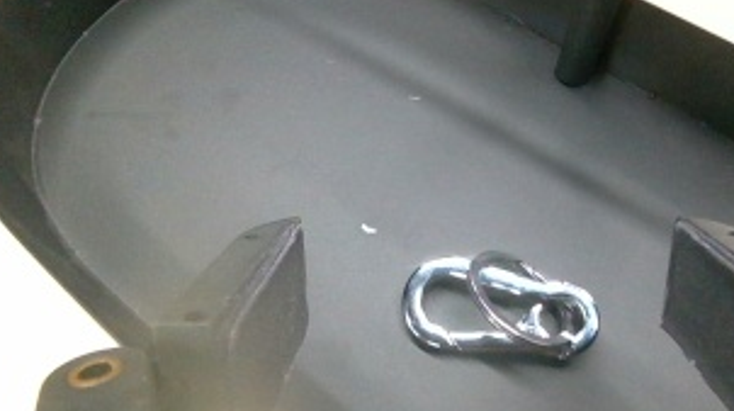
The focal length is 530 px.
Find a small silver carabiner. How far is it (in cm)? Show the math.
Location: (494, 273)
Edge pixels: (404, 297), (595, 309)
Apparent size = √((595 - 404)² + (309 - 297)²) = 191 px
Physical size ≈ 5.0 cm
Depth = focal length × physical size / apparent size = 530 × 5.0 / 191 = 13.9 cm
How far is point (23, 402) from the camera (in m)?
0.128
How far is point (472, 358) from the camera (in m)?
0.134
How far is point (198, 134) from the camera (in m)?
0.164
